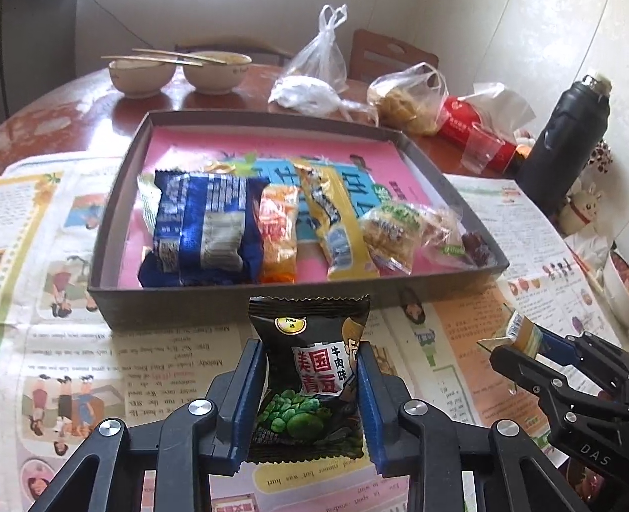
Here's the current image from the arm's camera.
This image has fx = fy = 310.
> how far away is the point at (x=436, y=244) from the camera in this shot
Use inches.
8.8 in
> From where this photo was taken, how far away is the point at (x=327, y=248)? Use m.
0.206 m
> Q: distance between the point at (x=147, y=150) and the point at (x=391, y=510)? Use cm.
33.4 cm
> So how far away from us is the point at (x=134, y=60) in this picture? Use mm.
351 mm
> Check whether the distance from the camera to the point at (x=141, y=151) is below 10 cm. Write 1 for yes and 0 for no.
0
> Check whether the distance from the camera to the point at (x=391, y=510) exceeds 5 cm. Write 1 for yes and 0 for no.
1
